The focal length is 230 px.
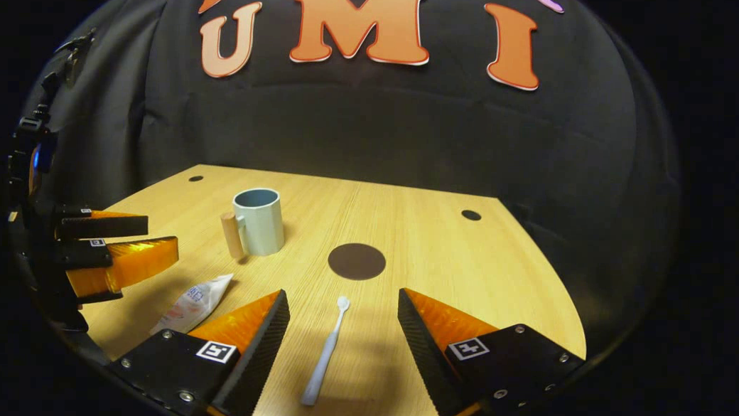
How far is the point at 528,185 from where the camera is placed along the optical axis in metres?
0.564

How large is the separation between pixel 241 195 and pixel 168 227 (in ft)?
0.784

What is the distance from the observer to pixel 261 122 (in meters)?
0.605

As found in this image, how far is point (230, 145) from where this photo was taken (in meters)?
0.669

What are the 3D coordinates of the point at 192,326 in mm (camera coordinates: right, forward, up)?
(-187, 162, -155)

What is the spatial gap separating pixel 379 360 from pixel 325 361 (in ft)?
0.183

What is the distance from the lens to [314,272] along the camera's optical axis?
315 millimetres

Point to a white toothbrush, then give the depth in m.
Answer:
(325, 353), 0.189 m

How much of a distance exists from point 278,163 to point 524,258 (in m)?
0.734

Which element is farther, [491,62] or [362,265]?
[491,62]

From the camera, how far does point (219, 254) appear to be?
1.018 ft

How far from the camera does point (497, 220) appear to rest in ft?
1.639

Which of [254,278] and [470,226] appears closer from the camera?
[254,278]

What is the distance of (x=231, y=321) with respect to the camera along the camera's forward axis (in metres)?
0.093

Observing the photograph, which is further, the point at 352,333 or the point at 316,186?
the point at 316,186

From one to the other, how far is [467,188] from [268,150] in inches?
24.85

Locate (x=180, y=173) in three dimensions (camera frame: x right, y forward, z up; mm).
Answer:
(-695, 625, 140)

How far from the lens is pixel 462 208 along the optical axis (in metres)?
0.550

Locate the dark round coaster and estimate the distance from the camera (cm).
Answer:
[357,261], 34.6 cm

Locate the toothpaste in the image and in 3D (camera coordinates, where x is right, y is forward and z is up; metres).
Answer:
(192, 303), at (-0.200, 0.185, -0.133)
